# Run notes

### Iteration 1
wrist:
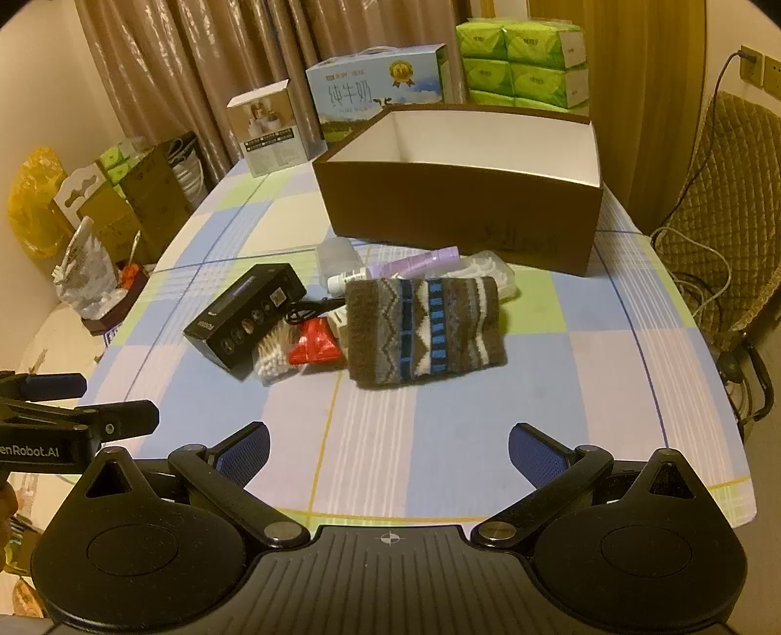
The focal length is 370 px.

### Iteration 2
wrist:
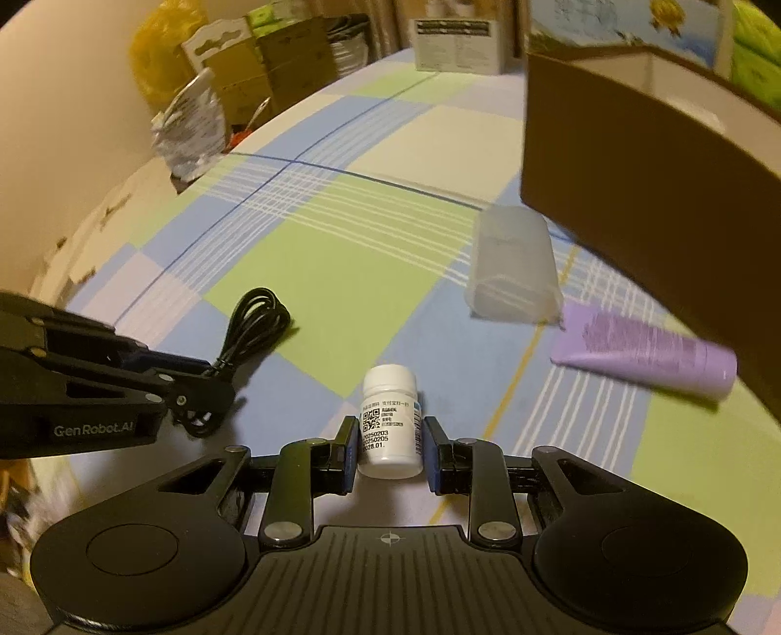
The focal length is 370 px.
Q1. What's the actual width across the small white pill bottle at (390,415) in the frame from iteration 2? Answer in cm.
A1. ~2.3 cm

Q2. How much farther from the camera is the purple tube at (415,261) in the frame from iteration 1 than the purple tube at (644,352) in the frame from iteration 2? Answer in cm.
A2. 25.2 cm

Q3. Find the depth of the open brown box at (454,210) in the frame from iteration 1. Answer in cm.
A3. ~38.7 cm

